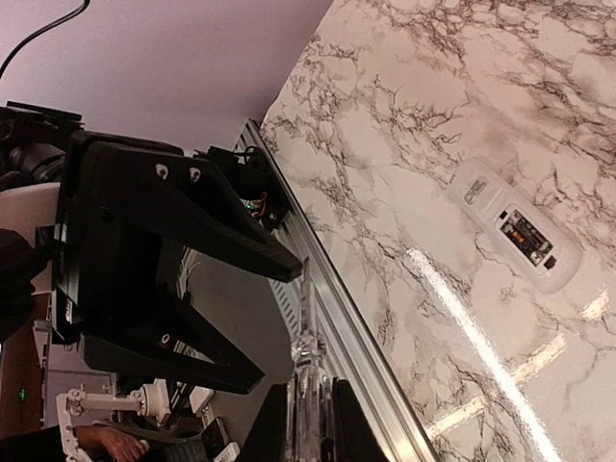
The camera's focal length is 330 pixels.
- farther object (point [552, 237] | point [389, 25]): point [389, 25]
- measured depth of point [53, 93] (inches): 21
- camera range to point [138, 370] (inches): 5
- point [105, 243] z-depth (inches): 5
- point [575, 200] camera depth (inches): 8
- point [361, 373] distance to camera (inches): 14
